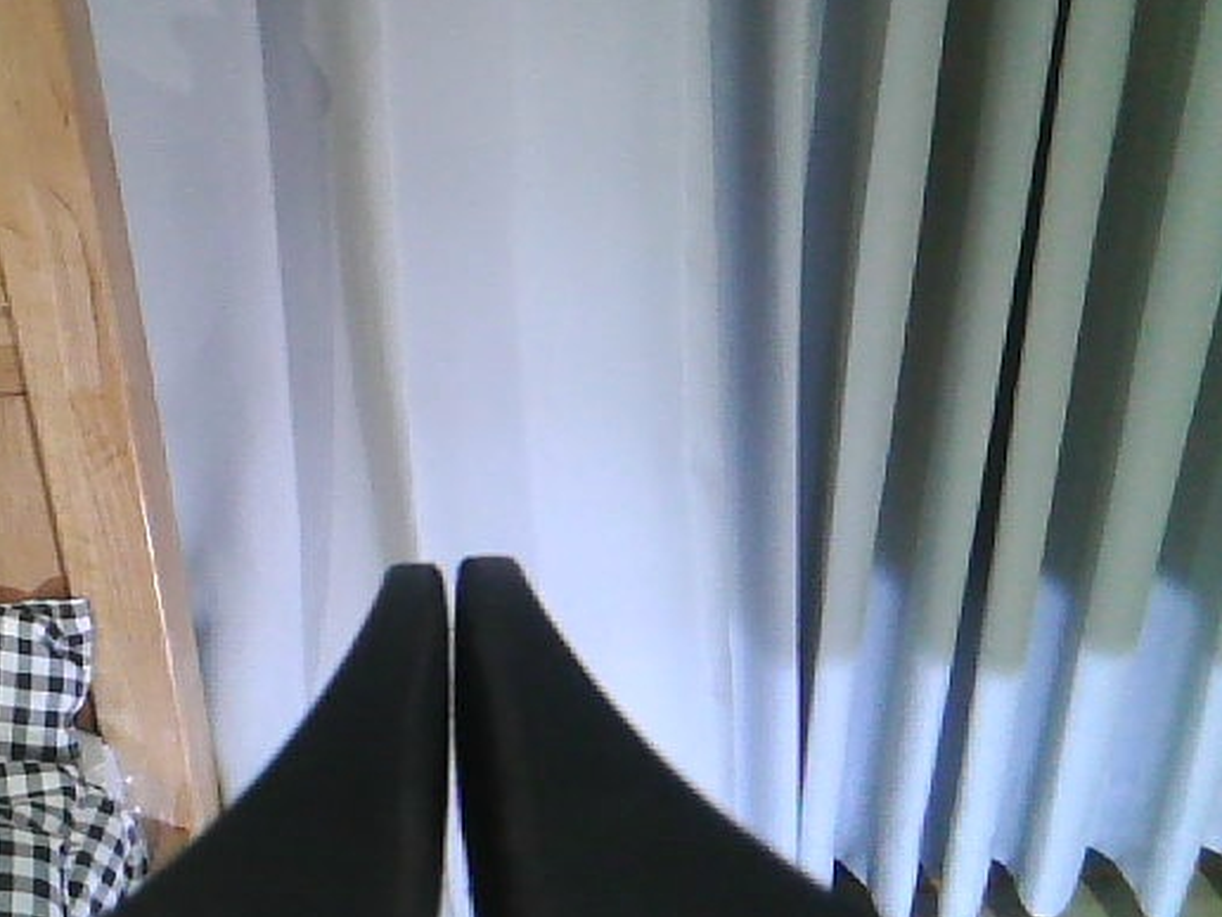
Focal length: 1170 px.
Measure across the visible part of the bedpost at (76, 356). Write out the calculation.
Real span ≈ 7.1 cm
Opposite edges: (21, 367), (142, 344)
Span in the image = sqrt((142 - 21)^2 + (367 - 344)^2) = 123 px
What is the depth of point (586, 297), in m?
0.814
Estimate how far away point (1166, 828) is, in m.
1.104
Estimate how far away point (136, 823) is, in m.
0.801
